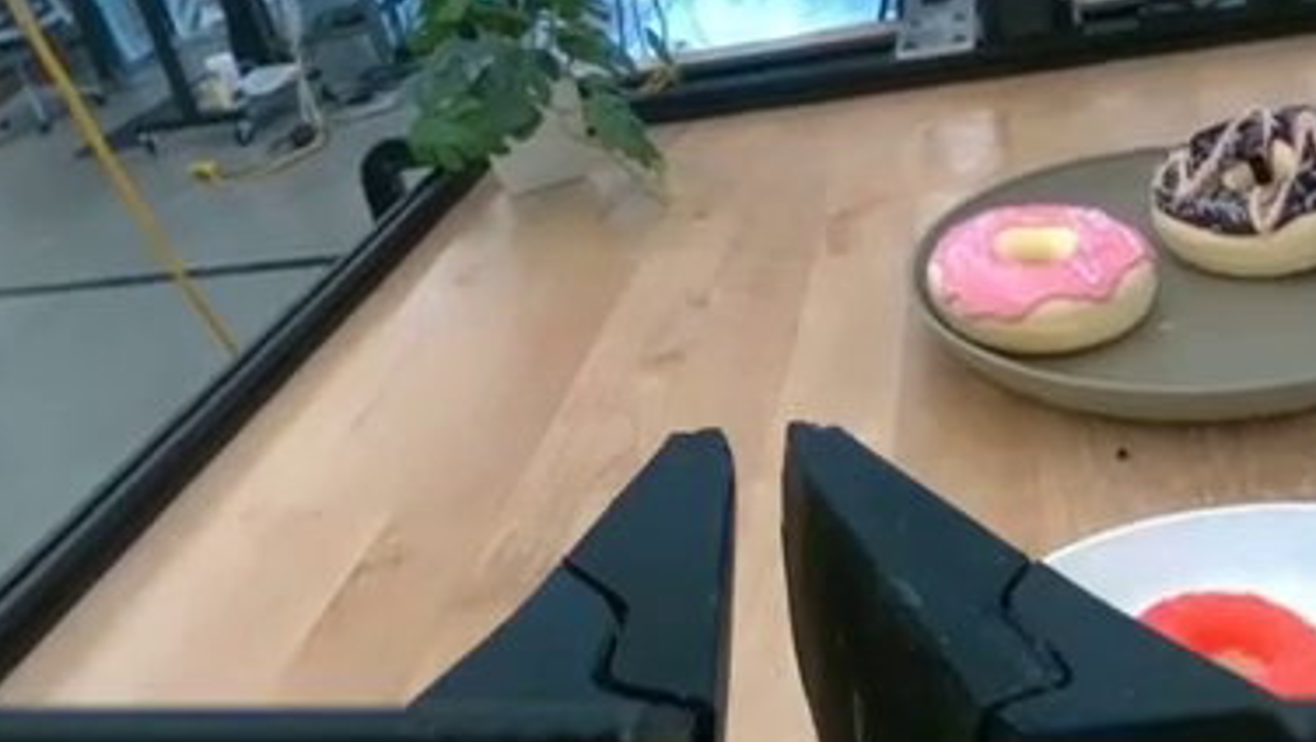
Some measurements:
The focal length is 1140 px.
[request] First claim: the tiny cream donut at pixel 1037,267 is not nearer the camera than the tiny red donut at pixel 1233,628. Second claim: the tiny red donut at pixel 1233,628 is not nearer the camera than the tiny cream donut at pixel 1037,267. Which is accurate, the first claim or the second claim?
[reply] the first claim
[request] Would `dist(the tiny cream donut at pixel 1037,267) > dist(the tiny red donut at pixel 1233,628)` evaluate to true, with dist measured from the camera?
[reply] yes
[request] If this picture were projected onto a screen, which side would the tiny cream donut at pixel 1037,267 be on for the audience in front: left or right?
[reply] right
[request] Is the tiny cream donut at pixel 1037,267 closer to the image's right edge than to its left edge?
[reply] yes
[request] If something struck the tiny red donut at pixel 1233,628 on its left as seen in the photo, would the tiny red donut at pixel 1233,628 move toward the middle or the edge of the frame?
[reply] the edge
